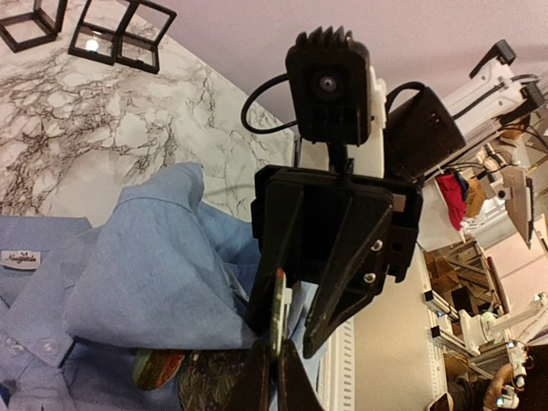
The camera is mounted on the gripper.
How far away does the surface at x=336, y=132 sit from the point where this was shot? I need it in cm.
approx. 13 centimeters
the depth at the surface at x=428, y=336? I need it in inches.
approx. 24 inches
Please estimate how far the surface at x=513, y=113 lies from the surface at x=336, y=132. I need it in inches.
approx. 13 inches
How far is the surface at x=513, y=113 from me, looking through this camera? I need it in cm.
approx. 27 centimeters
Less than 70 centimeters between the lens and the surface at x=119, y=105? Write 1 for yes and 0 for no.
1
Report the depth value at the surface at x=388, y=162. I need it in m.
approx. 0.21 meters
